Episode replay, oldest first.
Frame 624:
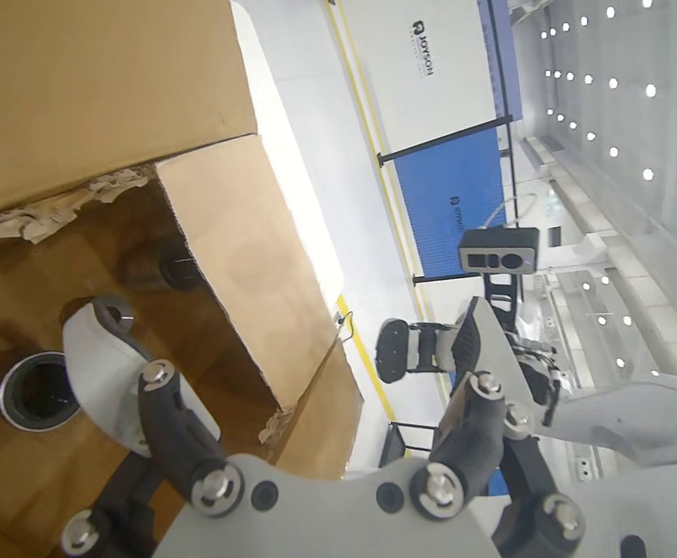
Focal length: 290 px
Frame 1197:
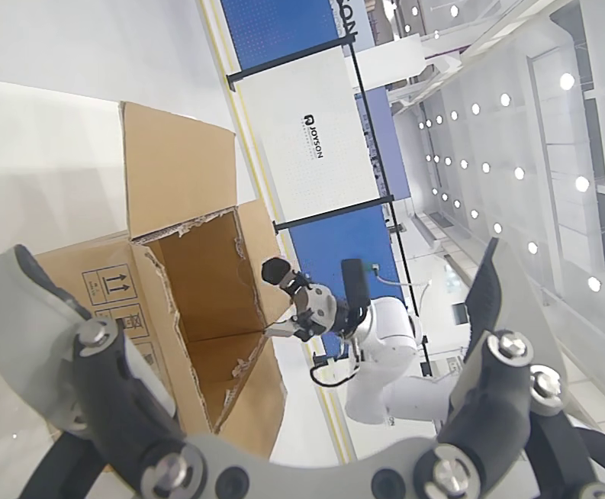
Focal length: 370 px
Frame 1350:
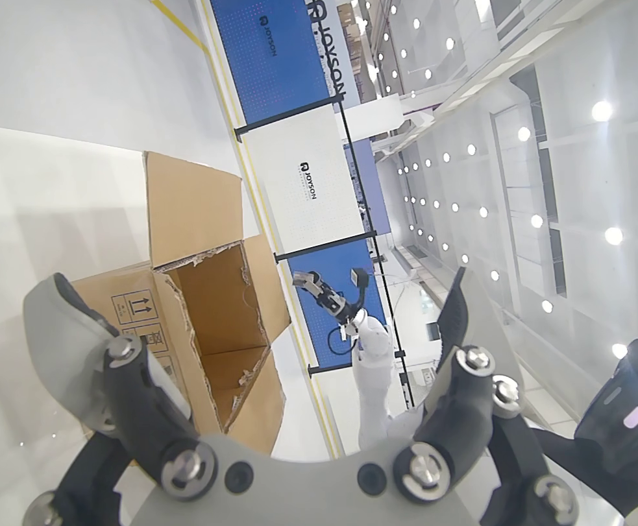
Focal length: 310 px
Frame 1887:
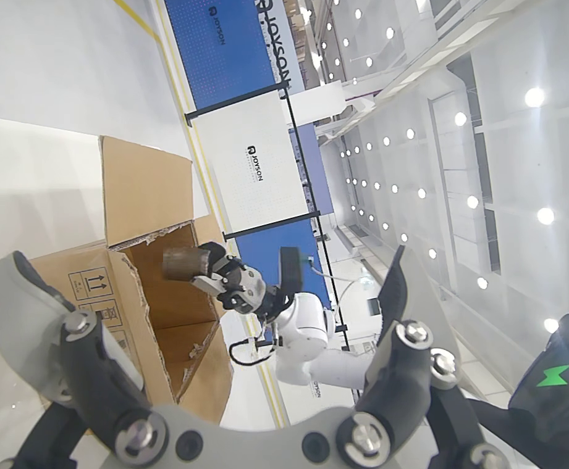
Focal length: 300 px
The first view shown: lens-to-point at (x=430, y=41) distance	2.19 m
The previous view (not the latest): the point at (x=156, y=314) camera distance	0.32 m
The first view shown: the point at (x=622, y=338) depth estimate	4.58 m
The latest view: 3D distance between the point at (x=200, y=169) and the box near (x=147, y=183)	2.93 m
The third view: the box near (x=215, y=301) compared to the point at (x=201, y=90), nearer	the box near (x=215, y=301)
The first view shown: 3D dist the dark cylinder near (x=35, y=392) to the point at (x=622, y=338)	6.58 m
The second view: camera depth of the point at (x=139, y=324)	0.33 m
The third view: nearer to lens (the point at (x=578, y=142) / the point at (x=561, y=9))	the point at (x=561, y=9)
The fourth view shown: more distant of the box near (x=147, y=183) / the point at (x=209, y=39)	the point at (x=209, y=39)
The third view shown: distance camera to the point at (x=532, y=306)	5.55 m
